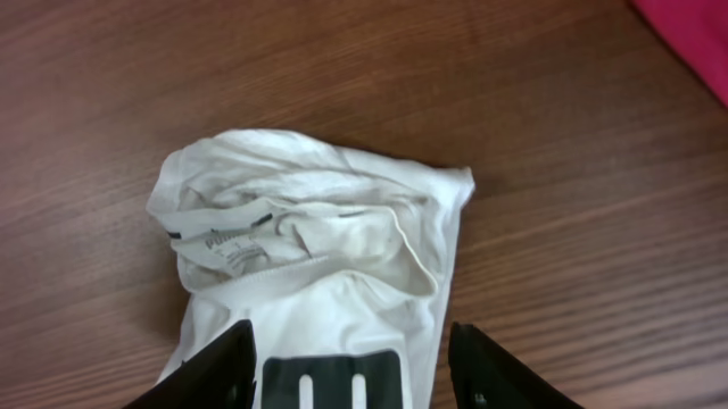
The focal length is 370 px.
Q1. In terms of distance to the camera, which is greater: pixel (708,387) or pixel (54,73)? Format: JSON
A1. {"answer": "pixel (54,73)"}

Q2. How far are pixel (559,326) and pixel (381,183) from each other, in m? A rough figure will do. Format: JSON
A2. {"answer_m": 0.14}

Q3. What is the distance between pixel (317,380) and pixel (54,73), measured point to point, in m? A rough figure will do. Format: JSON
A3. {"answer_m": 0.31}

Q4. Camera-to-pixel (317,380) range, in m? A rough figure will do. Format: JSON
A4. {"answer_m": 0.21}

